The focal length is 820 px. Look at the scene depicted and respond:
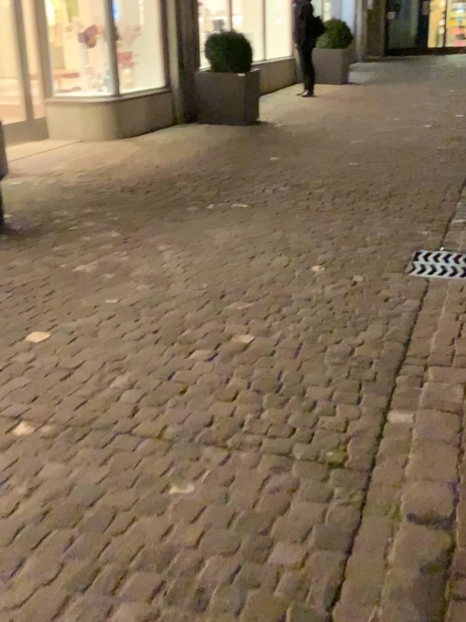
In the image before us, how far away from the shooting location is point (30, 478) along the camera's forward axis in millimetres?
2439

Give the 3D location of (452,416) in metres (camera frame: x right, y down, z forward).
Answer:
(0.75, 0.36, 2.79)

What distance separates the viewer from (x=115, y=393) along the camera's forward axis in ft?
9.77

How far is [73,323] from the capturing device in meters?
3.63

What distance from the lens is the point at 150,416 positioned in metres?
2.81

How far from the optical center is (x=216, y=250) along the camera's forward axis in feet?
15.4

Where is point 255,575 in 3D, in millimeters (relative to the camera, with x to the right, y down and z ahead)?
(55, 646, 2011)

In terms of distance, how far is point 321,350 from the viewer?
10.9 feet

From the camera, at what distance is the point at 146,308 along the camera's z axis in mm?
3814

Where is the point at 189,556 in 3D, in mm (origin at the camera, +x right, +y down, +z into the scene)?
(-110, 619, 2081)

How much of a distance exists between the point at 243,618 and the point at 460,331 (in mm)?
1987

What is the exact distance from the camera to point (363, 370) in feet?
10.4

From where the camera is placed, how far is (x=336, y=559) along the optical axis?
2068 mm
